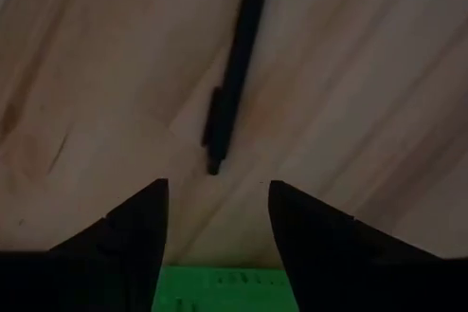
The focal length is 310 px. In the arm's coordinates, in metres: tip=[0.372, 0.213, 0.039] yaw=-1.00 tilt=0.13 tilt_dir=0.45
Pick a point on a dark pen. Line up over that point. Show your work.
Dark pen: at (231, 74)
Going straight down, the gripper lands at: (216, 162)
Offset right in the image: about 0.006 m
Offset up in the image: about 0.043 m
Image right, in the arm's axes = (cos(yaw), sin(yaw)) = (cos(-1.00), sin(-1.00)) = (0.540, -0.841)
Image up, in the arm's axes = (-sin(yaw), cos(yaw)) = (0.841, 0.540)
Move = offset right * image right + offset up * image up = 0.006 * (0.540, -0.841) + 0.043 * (0.841, 0.540) = (0.039, 0.018) m
Target = tip + move = (0.372, 0.213) + (0.039, 0.018) = (0.411, 0.231) m
Length of the move = sqrt(0.039^2 + 0.018^2) = 0.043 m
Lined up already (within 0.02 m)? 0.043 >= 0.02, so no
